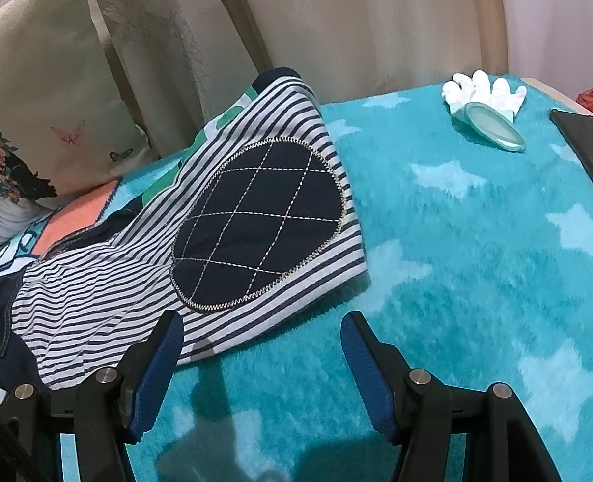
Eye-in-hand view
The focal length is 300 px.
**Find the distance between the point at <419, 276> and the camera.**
6.3 inches

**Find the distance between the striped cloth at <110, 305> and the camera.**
7.2 inches

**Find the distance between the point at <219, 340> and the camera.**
6.1 inches

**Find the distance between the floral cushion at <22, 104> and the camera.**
7.6 inches

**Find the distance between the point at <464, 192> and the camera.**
7.5 inches

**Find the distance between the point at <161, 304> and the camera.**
6.9 inches

